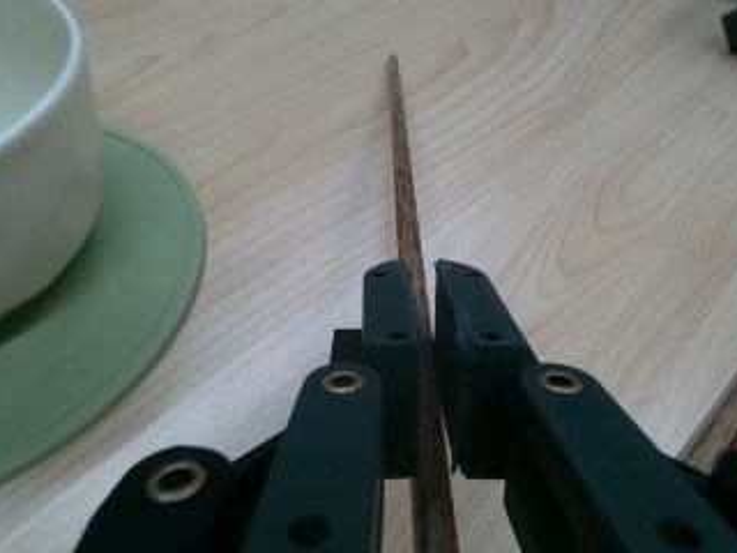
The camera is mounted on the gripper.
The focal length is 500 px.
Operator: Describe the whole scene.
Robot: A black gripper has its two jaws on either side of a thin, tapered brown wooden stick that looks like a chopstick, lying on a light wood-grain table. To the left, a white cup or bowl sits on a round green saucer or coaster. Parts of other dark and brown objects show at the right edge.
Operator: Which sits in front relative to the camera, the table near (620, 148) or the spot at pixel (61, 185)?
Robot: The spot at pixel (61, 185).
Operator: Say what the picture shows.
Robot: A black two-jaw gripper is positioned around a slender brown wooden stick on a pale wood-grain surface, beside a white cup or bowl on a round green base.
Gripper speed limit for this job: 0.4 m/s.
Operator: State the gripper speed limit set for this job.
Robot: 0.4 m/s
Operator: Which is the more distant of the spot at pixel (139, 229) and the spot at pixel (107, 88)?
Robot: The spot at pixel (107, 88).
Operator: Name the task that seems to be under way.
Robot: Picking up a wooden chopstick
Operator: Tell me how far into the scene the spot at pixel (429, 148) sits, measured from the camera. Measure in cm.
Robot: 22 centimeters.
